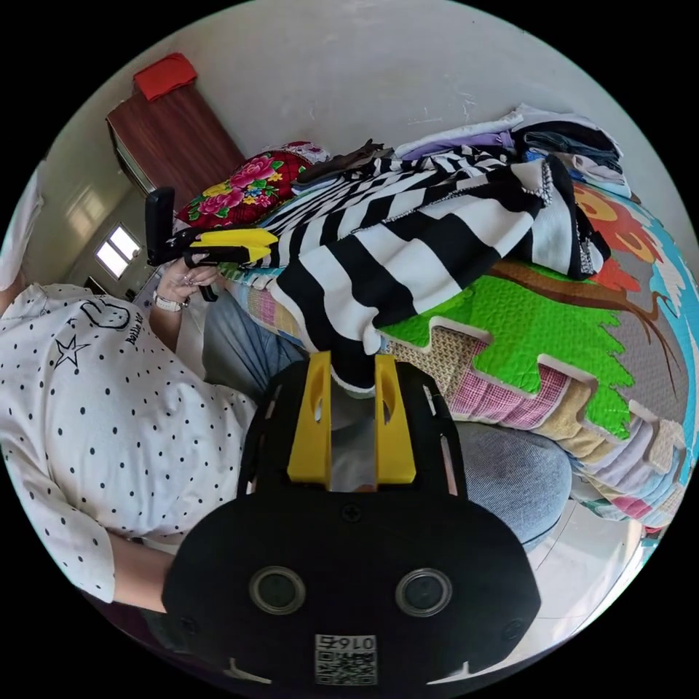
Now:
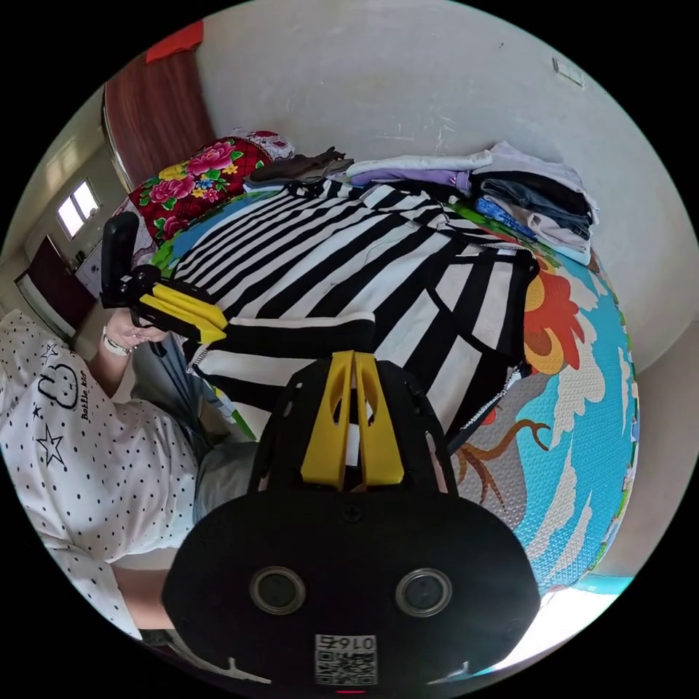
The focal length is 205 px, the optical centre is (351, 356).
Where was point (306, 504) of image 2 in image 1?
on the gripper
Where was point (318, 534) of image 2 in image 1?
on the gripper
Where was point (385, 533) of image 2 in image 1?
on the gripper
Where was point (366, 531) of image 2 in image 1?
on the gripper
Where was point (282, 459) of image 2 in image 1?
on the gripper
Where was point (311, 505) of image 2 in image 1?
on the gripper
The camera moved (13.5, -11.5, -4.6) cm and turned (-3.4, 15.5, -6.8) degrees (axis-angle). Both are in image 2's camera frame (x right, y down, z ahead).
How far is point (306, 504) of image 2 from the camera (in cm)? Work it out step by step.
Match in image 1: it moves with the camera, so can't triangulate
Estimated depth ≈ 4.7 cm
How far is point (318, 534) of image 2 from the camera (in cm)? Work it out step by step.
Match in image 1: it moves with the camera, so can't triangulate
Estimated depth ≈ 4.0 cm
